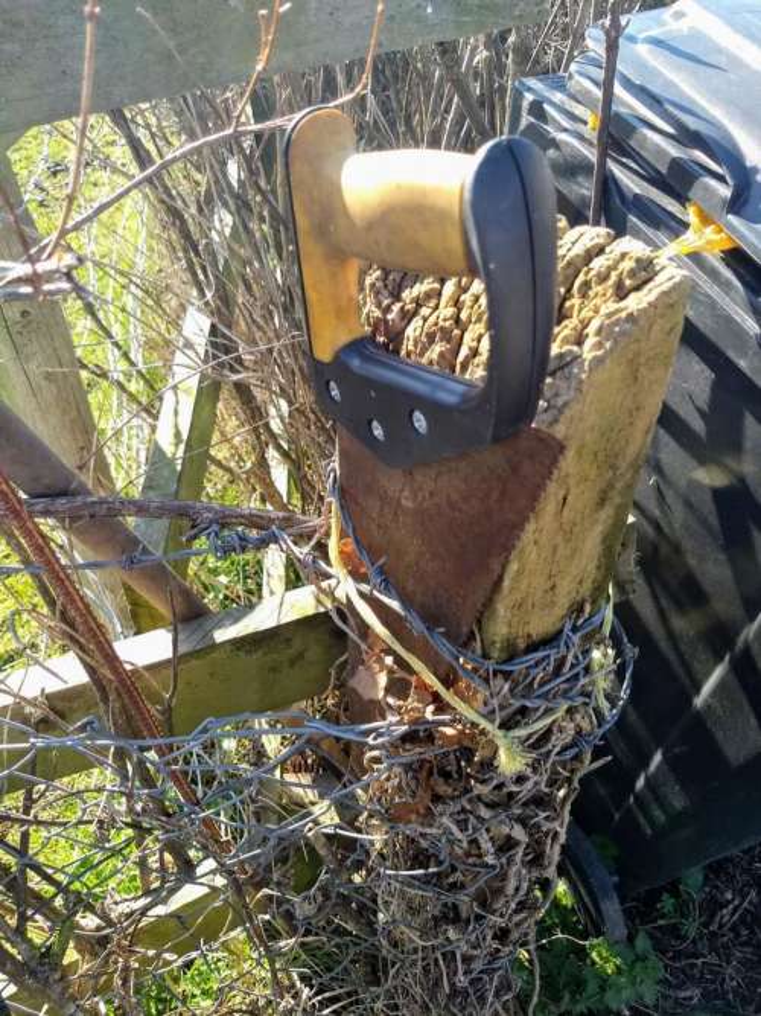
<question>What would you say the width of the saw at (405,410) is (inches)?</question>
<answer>4.7 inches</answer>
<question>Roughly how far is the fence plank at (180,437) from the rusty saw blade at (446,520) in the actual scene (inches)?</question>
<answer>27.7 inches</answer>
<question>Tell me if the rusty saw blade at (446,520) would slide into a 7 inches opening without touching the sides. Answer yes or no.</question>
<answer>Yes</answer>
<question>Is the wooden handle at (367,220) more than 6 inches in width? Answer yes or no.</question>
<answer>No</answer>
